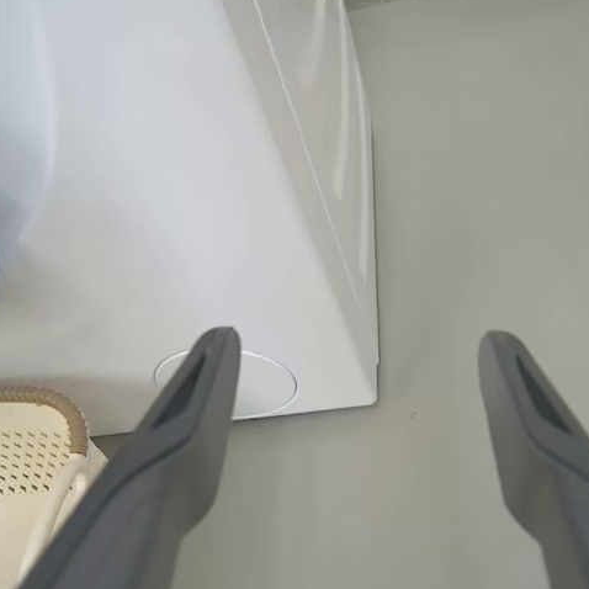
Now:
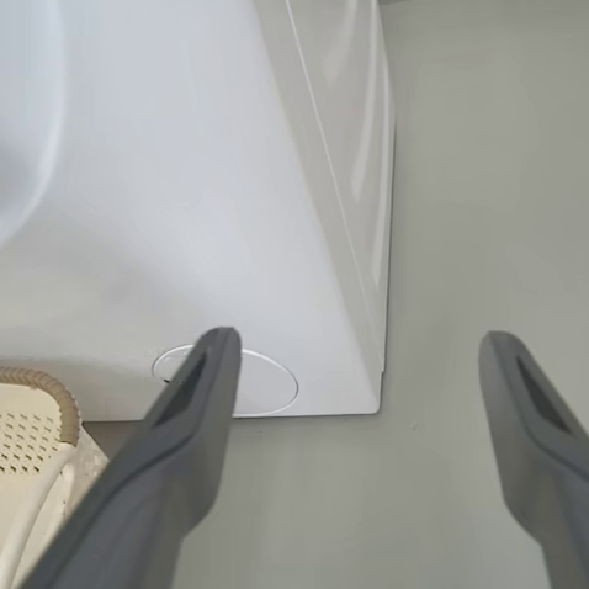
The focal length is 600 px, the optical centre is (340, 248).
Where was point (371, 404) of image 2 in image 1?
[368, 396]
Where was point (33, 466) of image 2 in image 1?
[43, 484]
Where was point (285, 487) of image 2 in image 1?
[291, 482]
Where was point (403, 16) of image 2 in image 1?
[371, 20]
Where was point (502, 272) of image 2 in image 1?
[485, 259]
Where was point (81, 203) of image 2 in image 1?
[76, 219]
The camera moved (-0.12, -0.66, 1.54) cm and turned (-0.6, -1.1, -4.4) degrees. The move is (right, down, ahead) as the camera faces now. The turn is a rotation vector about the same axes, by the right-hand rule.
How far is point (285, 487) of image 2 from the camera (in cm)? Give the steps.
In image 1: (291, 482)
Lens distortion: small
Without the rotation = (291, 482) rotated by (0.6, 1.1, 4.4) degrees = (285, 470)
Disparity in y = 470 - 487 = -17 px
Pixels from centre = 470 - 248 = 222 px
Depth = (focal length * move down - pixels from centre * move ahead) / disparity = (600 * (-0.66) - 222 * 1.54) / (-17) = (-396 - 341.88) / (-17) = -737.88 / (-17) = 43.4 cm
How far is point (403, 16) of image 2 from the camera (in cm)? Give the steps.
In image 1: (371, 20)
Lens distortion: small
Without the rotation = (371, 20) rotated by (0.6, 1.1, 4.4) degrees = (400, 16)
Disparity in x = 400 - 403 = -3 px, too small to triangulate
Depth: about 87.5 cm
